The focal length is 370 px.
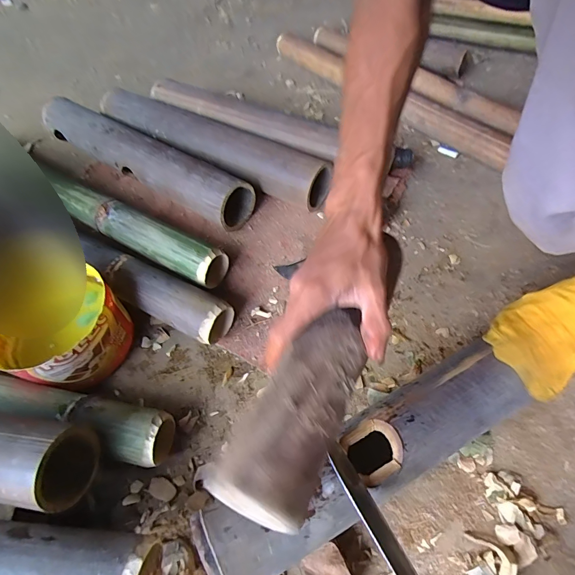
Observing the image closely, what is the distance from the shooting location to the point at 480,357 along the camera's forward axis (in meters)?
0.398

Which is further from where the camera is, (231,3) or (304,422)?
(231,3)

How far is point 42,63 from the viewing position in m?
0.930

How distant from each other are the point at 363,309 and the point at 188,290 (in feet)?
0.946

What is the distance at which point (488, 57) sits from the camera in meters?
0.819

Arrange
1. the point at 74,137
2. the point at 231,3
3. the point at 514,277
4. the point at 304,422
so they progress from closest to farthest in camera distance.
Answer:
1. the point at 304,422
2. the point at 514,277
3. the point at 74,137
4. the point at 231,3

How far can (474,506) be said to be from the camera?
1.323 feet

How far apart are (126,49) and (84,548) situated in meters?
1.077

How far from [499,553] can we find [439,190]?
511 millimetres

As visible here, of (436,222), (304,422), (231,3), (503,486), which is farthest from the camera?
(231,3)

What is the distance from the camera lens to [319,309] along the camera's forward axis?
0.290 metres

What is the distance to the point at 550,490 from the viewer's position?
407mm

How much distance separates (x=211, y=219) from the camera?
59.0cm

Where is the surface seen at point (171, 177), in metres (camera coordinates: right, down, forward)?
(-0.187, -0.176, 0.594)

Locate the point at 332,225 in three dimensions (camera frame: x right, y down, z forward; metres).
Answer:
(0.038, -0.052, 0.310)

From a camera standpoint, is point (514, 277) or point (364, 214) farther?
point (514, 277)

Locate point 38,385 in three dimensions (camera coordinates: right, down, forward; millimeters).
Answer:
(-308, 122, 458)

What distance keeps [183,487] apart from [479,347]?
1.237 feet

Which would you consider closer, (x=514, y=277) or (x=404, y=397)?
(x=404, y=397)

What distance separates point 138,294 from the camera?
0.511 metres

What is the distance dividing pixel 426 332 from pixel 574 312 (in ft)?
0.581

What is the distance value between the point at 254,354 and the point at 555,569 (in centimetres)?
39.3

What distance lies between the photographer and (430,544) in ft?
1.279
